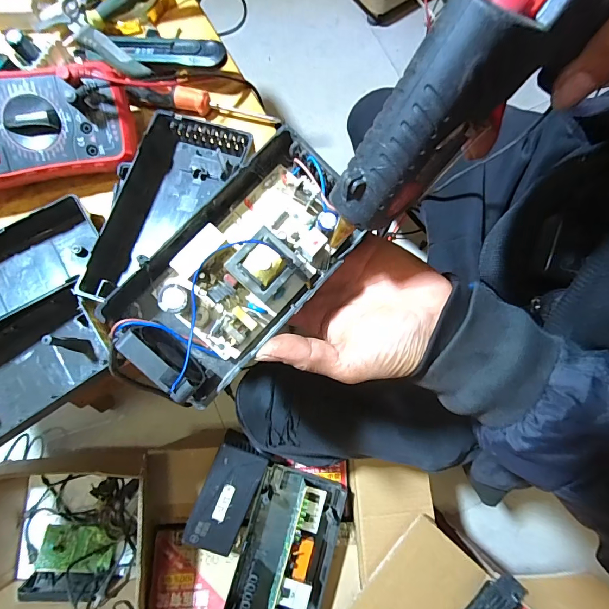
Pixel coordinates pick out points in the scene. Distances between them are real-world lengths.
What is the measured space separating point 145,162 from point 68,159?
79mm

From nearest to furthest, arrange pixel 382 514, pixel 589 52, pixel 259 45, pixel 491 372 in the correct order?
pixel 589 52, pixel 491 372, pixel 382 514, pixel 259 45

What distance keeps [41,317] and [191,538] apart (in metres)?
0.368

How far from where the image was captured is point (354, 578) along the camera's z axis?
52.7 centimetres

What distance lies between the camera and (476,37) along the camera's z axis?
13.9 cm

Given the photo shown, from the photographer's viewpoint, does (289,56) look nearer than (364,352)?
No

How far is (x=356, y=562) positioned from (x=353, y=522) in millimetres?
50

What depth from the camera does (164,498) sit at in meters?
0.592

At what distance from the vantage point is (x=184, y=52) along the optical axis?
0.352 meters

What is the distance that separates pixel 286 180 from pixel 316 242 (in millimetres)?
59

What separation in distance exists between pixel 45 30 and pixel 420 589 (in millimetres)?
814

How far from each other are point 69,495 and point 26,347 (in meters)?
0.667

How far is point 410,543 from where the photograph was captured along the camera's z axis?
19.76 inches

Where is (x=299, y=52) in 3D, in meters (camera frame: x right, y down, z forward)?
(-0.013, -0.716, 1.041)

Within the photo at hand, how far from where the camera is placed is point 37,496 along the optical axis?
0.792 metres

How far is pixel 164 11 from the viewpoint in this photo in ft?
1.321

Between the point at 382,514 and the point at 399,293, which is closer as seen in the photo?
the point at 399,293

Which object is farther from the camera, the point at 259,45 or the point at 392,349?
the point at 259,45

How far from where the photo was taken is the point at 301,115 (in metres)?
1.006

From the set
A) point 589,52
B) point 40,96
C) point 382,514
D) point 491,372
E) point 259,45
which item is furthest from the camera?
point 259,45

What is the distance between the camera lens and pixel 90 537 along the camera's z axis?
29.52 inches

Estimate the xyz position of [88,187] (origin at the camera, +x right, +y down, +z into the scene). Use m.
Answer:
(-0.215, -0.116, 0.364)

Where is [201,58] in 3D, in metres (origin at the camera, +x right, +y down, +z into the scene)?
(-0.099, -0.235, 0.350)
